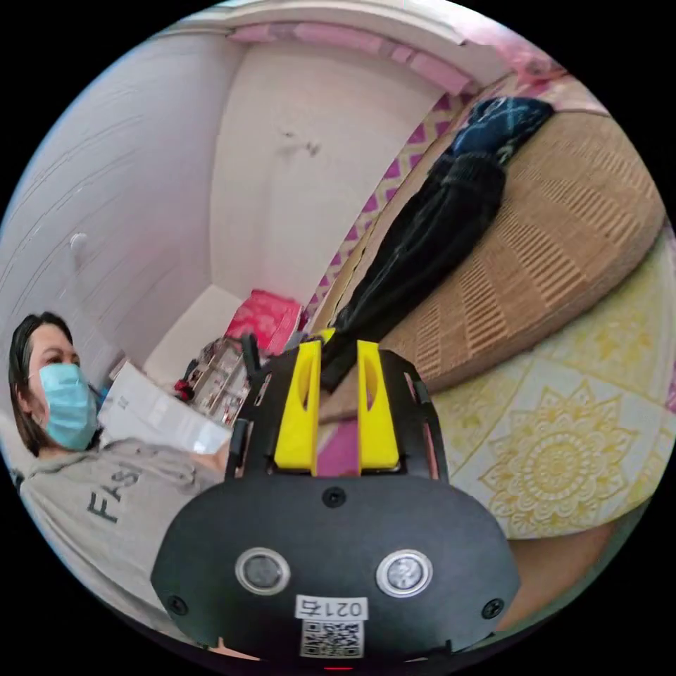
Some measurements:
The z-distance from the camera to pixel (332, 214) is 2.78m.
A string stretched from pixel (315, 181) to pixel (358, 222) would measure 0.91m.
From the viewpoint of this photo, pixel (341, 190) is 2.42m away.
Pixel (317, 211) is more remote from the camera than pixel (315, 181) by 0.41m.
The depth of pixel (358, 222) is 2.77m.
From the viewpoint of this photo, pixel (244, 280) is 4.55m away.
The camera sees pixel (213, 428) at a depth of 3.12m.
